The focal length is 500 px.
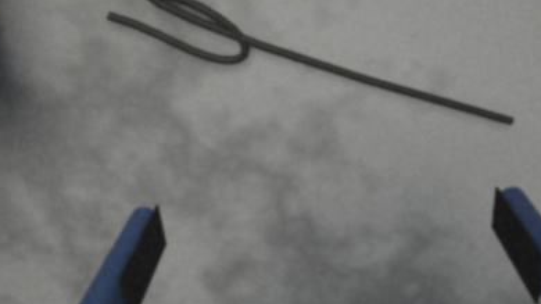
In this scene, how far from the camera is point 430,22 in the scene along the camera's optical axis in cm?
16.8

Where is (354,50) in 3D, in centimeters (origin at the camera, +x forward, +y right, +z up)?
(17.5, 3.0, 3.6)

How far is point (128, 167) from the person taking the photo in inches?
7.98

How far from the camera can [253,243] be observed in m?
0.215

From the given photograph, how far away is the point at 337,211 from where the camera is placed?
205mm

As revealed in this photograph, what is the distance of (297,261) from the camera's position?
218mm

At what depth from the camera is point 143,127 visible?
194mm

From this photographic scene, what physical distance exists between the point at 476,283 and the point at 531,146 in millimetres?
69

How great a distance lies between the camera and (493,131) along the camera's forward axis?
18.4cm

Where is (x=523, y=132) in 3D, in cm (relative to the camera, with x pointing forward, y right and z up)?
(18.4, 9.8, 0.7)

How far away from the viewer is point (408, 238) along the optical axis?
20.9 cm

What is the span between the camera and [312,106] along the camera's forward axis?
0.185m

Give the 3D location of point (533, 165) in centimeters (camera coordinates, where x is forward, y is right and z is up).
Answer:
(19.0, 10.5, -0.6)
